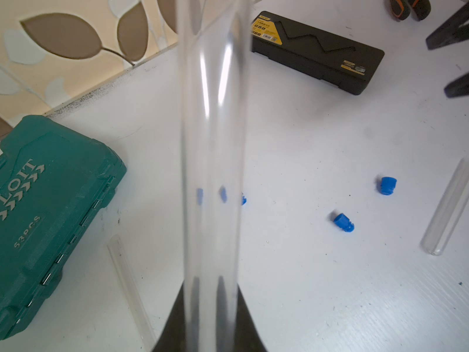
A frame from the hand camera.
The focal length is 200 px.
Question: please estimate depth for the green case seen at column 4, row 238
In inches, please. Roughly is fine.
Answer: Depth: 9 in.

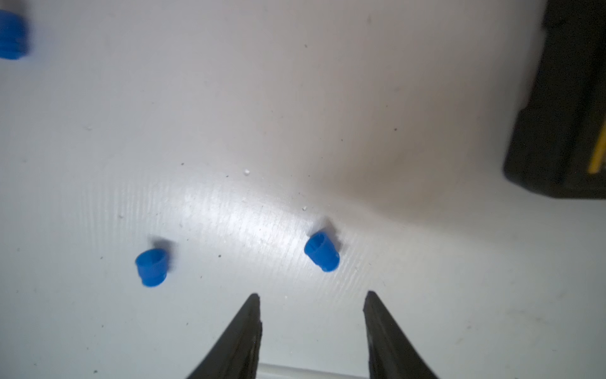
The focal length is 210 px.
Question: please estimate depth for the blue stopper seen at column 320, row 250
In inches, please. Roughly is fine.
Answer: Depth: 5 in.

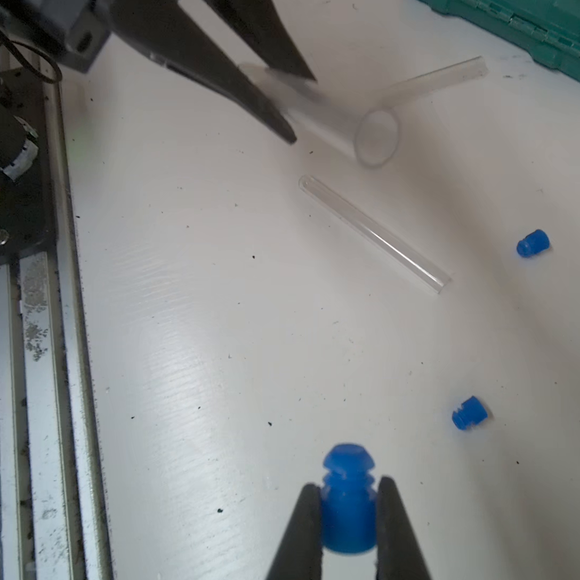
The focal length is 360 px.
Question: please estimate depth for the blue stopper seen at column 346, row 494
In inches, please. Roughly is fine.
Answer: Depth: 3 in.

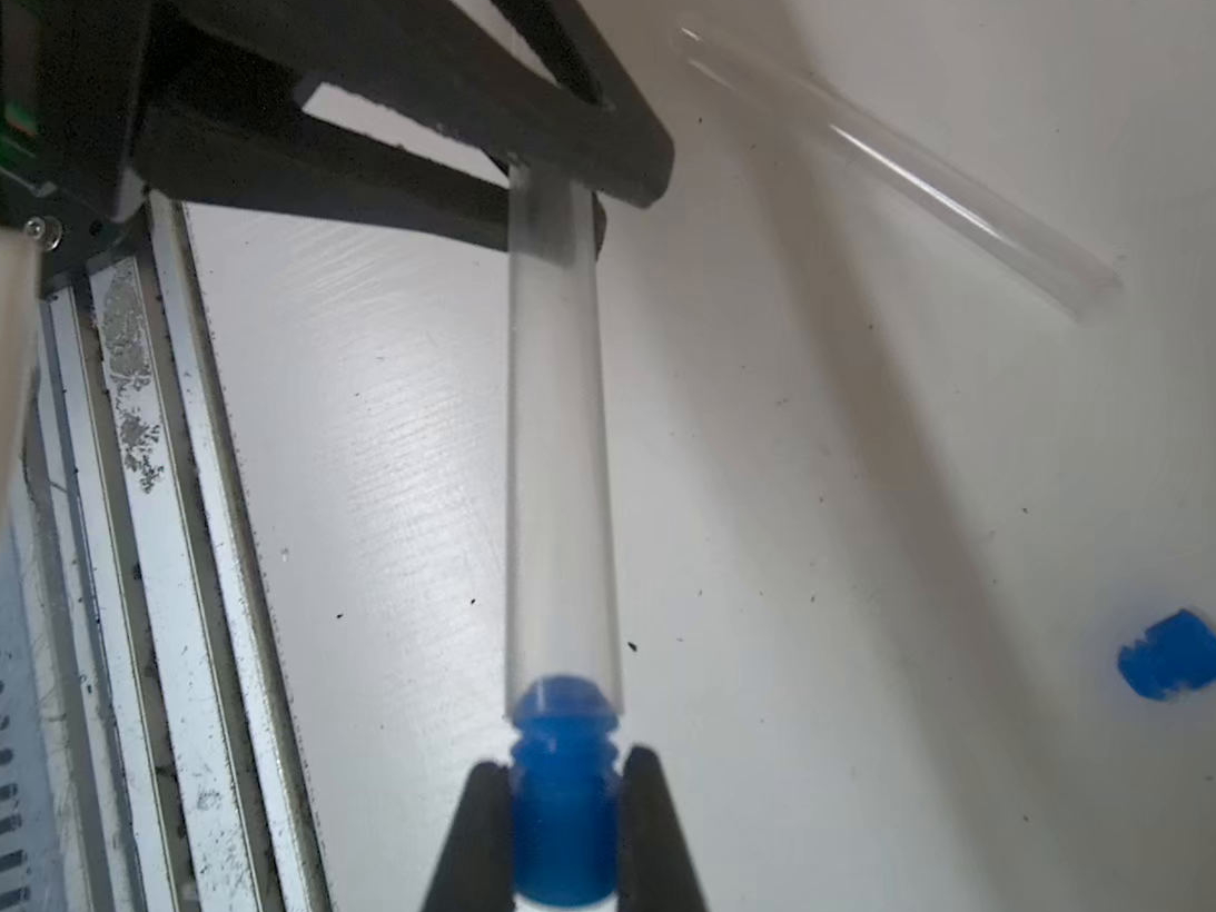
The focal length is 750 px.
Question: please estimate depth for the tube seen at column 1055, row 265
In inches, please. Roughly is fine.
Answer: Depth: 9 in.

